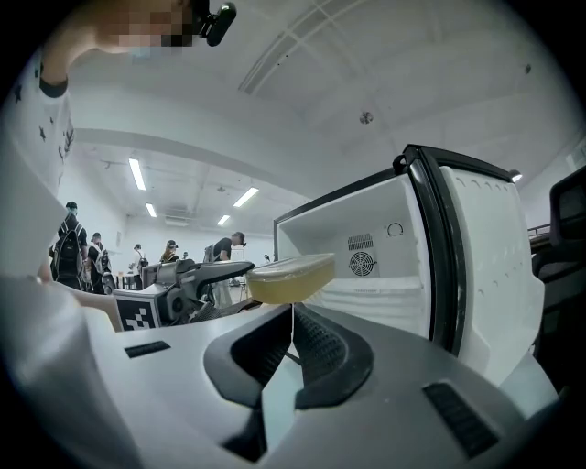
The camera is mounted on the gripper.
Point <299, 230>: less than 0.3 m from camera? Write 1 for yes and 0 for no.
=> 0
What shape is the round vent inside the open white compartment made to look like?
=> A circular fan grille
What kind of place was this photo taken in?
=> It was taken in a large indoor room with white walls and long ceiling lights.
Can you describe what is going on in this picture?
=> A gripper with black jaws is in the foreground, with a yellowish object with a clear top just beyond its tips. To the right is an open, fridge-like box with a white interior and a dark-edged door. Several people stand in the background of a bright room, and part of a person with a blurred face is at the upper left.
